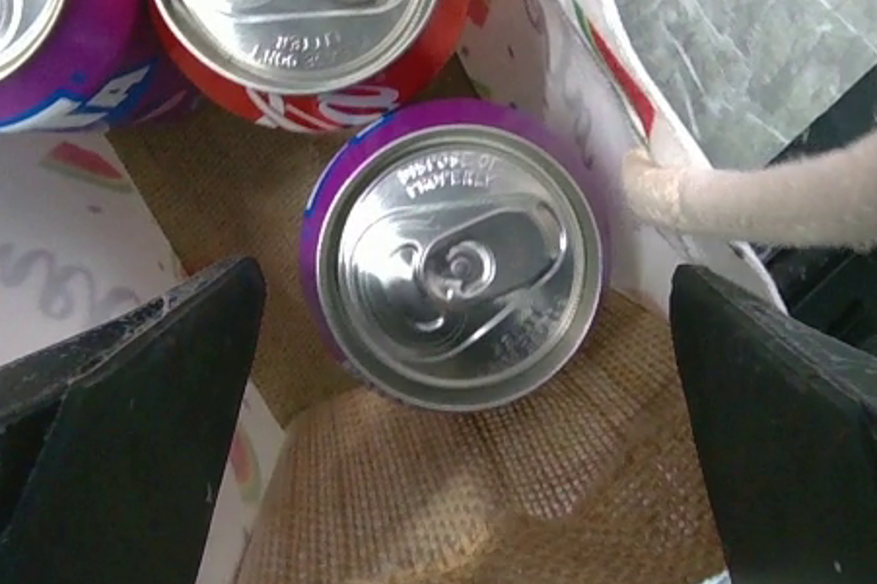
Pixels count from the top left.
TCP lateral offset to the purple beverage can at 0,22 (cm) = left 8.6
